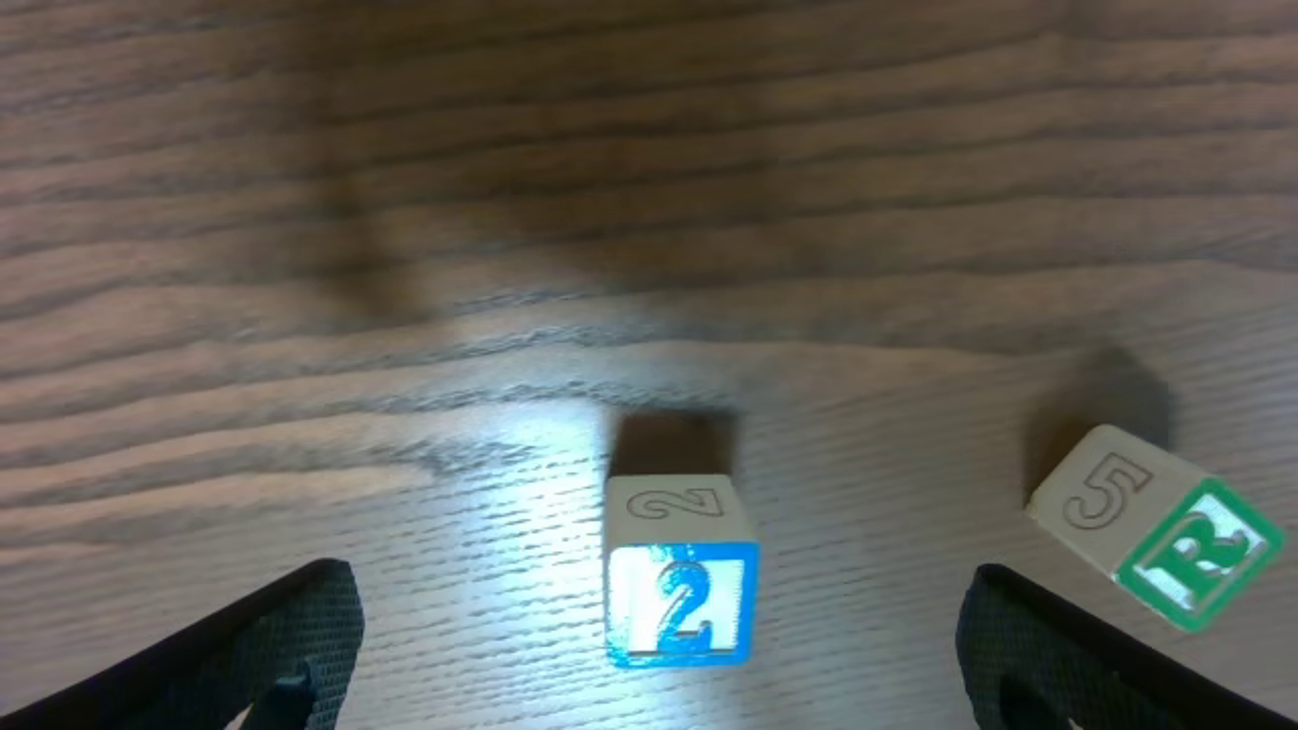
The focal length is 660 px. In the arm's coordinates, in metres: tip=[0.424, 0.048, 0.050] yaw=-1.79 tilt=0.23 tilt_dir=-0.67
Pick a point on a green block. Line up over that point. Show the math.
Green block: at (1213, 540)
Going straight down, the gripper lands at: (624, 447)
Gap right in the picture: about 0.124 m
Gap up in the picture: about -0.012 m
Picture right, in the arm's axes = (cos(yaw), sin(yaw)) = (cos(-1.79), sin(-1.79)) = (-0.217, -0.976)
Picture up, in the arm's axes = (-sin(yaw), cos(yaw)) = (0.976, -0.217)
Move = gap right * picture right + gap up * picture up = 0.124 * (-0.217, -0.976) + (-0.012) * (0.976, -0.217) = (-0.039, -0.118) m
Goal = tip + move = (0.424, 0.048) + (-0.039, -0.118) = (0.385, -0.070) m
Distance to move = sqrt((-0.039)^2 + (-0.118)^2) = 0.124 m
Lined up before the move (within 0.02 m)? 0.124 >= 0.02, so no
